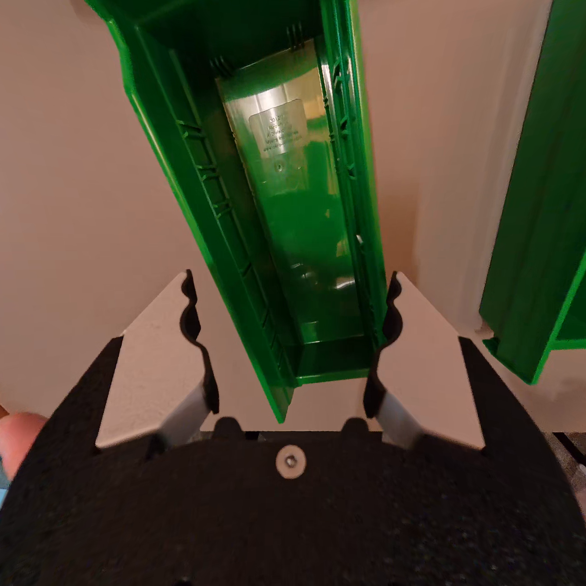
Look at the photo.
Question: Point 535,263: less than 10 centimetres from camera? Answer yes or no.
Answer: No.

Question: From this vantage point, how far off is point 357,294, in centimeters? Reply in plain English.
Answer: The camera sees point 357,294 at a depth of 25.1 centimetres.

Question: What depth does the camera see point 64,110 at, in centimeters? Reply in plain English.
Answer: Looking through the camera, point 64,110 is about 23.3 centimetres away.

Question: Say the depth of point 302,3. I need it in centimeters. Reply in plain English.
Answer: In camera coordinates, point 302,3 has a depth of 13.3 centimetres.

